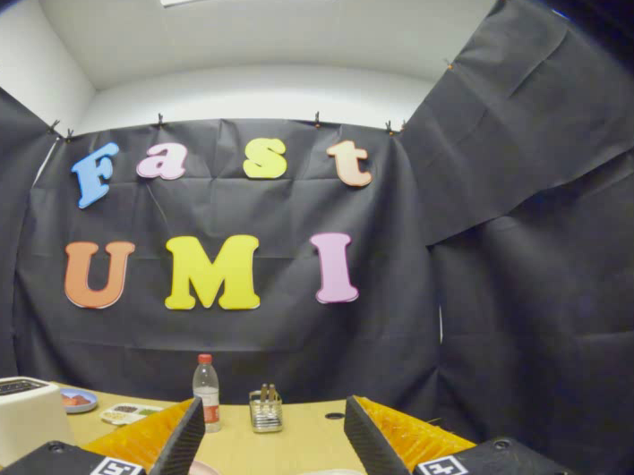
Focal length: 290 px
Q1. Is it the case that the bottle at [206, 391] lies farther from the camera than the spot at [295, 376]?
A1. no

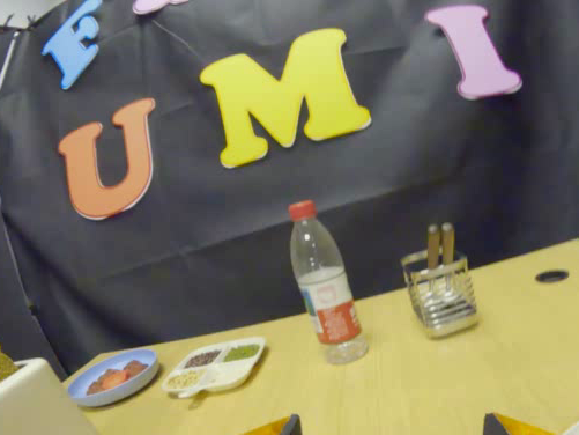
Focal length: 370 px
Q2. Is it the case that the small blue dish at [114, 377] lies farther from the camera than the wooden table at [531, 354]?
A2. yes

